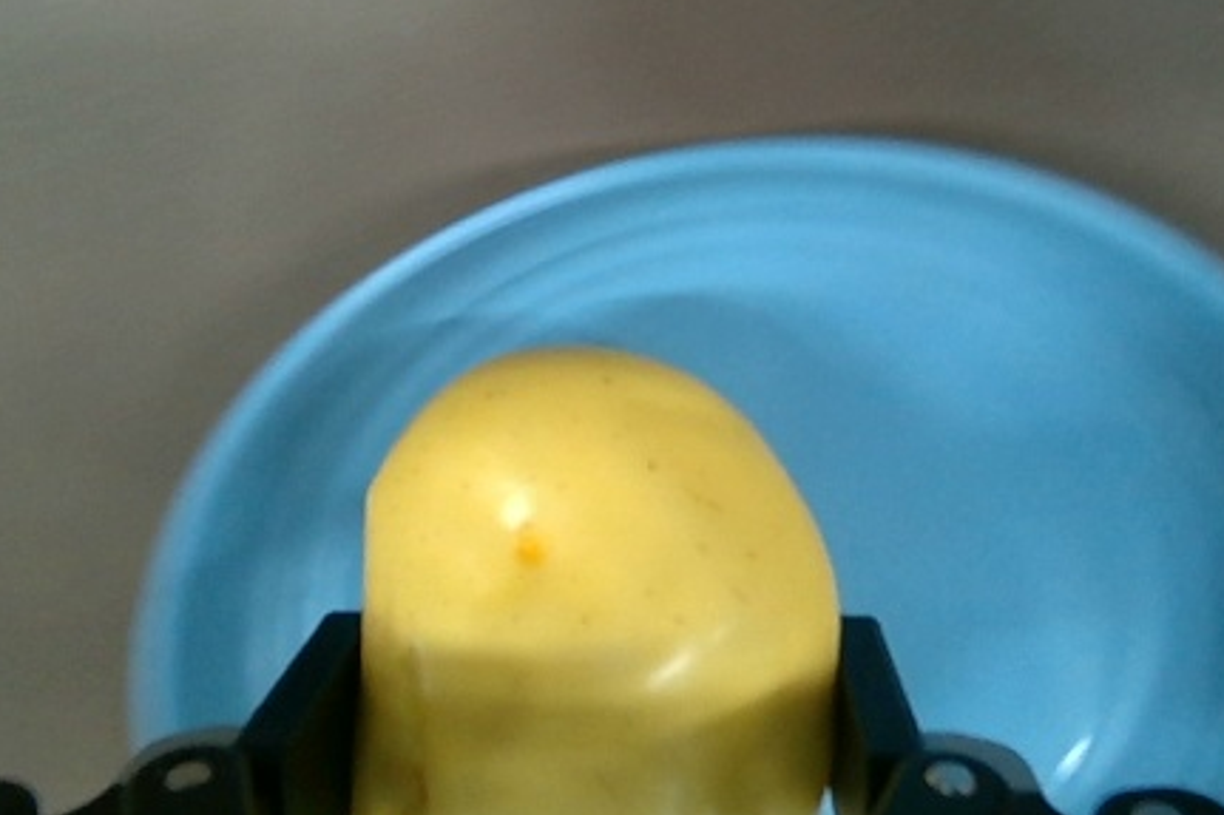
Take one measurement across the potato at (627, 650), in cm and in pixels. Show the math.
Real span ≈ 6.0 cm
Endpoints: (360, 639), (837, 660)
Span in the image = √((837 − 360)² + (660 − 639)²) = 477 px
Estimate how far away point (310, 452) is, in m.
0.175
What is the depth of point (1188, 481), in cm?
17.9
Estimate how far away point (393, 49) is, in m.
0.170
